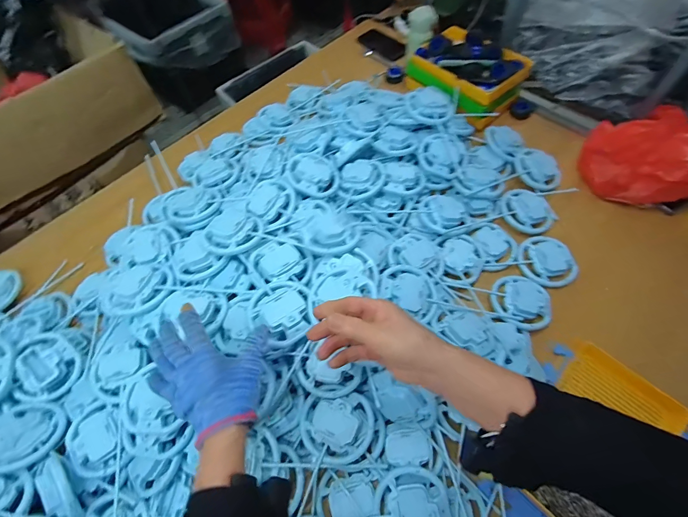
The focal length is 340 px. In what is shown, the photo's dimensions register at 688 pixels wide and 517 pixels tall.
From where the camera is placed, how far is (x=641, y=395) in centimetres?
52.9

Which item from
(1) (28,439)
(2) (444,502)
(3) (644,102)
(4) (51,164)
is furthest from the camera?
(4) (51,164)

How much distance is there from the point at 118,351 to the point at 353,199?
48.0 cm

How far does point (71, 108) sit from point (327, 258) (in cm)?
104.3

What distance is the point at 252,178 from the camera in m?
0.738

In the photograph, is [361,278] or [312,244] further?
[312,244]

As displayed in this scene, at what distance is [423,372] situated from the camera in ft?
1.080

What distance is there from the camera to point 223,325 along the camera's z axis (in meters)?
0.498

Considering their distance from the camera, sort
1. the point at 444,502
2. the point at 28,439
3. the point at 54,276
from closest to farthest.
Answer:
the point at 444,502
the point at 28,439
the point at 54,276

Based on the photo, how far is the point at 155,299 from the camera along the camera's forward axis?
0.540m

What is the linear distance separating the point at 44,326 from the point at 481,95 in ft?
3.299

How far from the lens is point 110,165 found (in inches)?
48.27

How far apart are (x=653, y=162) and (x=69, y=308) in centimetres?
121.3

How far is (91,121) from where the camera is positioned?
1072mm

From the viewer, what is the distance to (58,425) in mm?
526

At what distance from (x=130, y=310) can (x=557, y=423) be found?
0.580 m

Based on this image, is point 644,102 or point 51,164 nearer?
point 644,102

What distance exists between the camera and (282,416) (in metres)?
0.509

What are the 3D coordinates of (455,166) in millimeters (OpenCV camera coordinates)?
(225, -186, 685)

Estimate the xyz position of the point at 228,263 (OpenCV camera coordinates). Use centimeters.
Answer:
(-19.5, 0.8, 56.9)

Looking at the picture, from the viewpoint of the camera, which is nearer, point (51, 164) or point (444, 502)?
point (444, 502)

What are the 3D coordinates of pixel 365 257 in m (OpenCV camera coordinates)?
(0.036, -0.001, 0.557)

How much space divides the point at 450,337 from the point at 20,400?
2.250ft
